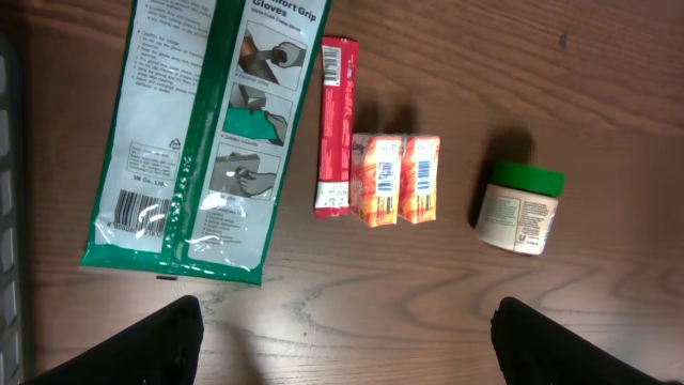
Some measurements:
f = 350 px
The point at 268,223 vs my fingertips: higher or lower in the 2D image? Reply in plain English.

In the 2D image, the point at 268,223 appears higher than the fingertips.

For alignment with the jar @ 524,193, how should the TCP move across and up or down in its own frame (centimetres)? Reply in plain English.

Go 16.7 cm to the right and 6.9 cm down.

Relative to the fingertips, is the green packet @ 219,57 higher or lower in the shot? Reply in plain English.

In the shot, the green packet @ 219,57 appears higher than the fingertips.

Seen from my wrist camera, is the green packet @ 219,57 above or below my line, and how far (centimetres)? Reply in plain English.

Looks like 5.0 cm up.

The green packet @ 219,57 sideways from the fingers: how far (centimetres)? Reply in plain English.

About 9.4 cm to the left.

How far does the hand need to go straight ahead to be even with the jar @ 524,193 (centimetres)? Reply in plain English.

Still 21.9 cm.

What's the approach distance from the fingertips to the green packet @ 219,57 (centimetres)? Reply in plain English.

Roughly 20.8 cm.

